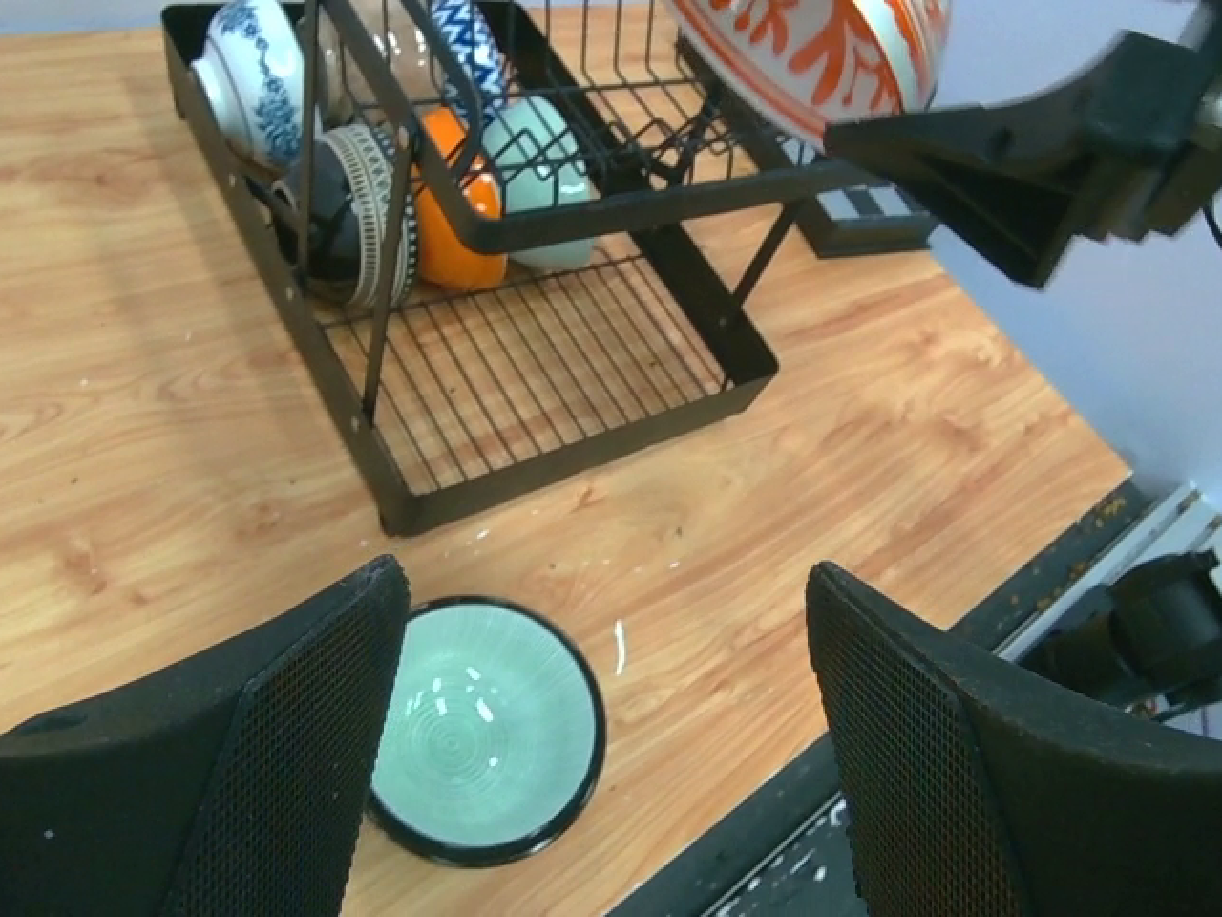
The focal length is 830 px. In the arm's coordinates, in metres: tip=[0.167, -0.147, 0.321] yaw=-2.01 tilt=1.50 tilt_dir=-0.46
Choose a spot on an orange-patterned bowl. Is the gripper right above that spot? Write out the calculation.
Orange-patterned bowl: pixel (827, 62)
Spot straight below the gripper: (420, 836)
Error right in the image ≈ 0.064 m
Error up in the image ≈ 0.181 m
Image right, in the arm's axes = (cos(yaw), sin(yaw)) = (cos(-2.01), sin(-2.01)) = (-0.425, -0.905)
Image up, in the arm's axes = (-sin(yaw), cos(yaw)) = (0.905, -0.425)
Move = error right × image right + error up × image up = 0.064 × (-0.425, -0.905) + 0.181 × (0.905, -0.425) = (0.137, -0.135) m
Goal = tip + move = (0.167, -0.147) + (0.137, -0.135) = (0.304, -0.282) m
Distance to move = √(0.137² + (-0.135)²) = 0.192 m
Lined up (within 0.02 m)? 0.192 ≥ 0.02, so no
